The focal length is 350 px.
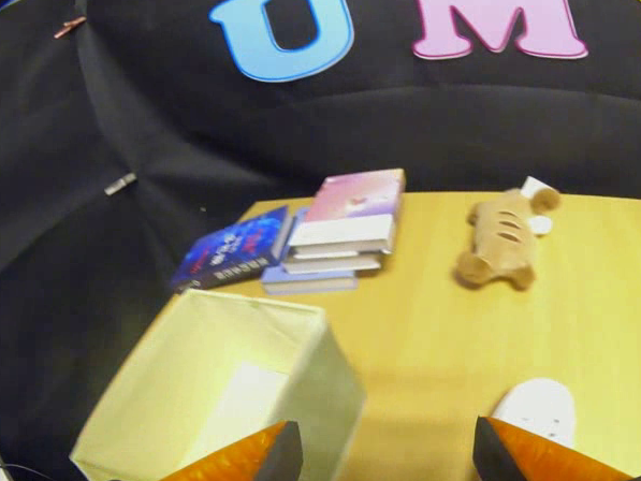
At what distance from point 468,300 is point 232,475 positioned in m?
0.44

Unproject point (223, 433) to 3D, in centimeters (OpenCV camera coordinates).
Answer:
(-14.0, 27.8, 38.5)

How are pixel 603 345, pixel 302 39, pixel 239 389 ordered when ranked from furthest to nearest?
1. pixel 302 39
2. pixel 239 389
3. pixel 603 345

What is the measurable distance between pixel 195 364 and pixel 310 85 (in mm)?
658

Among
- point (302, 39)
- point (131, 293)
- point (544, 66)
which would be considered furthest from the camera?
point (131, 293)

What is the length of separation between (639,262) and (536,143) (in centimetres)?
36.4

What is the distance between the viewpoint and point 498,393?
0.31 metres

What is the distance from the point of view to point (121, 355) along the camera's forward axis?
89.6 cm

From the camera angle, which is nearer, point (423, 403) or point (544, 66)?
point (423, 403)

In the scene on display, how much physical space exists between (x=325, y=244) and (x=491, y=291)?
25.4 centimetres

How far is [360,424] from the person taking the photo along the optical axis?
344 millimetres

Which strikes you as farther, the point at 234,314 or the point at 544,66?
the point at 544,66

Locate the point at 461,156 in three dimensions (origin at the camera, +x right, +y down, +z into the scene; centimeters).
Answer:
(29.5, -21.9, 70.6)

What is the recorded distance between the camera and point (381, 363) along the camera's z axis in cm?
41.0

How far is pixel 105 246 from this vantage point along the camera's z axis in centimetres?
92.0

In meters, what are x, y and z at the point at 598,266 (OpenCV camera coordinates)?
(0.417, 0.032, 0.413)

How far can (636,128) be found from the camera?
0.49 m

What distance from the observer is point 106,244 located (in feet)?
3.04

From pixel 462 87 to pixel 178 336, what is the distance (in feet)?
2.26

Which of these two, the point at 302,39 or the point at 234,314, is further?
the point at 302,39

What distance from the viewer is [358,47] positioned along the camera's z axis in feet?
2.04

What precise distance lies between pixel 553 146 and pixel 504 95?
16.6cm

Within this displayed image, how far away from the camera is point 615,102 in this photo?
479 mm
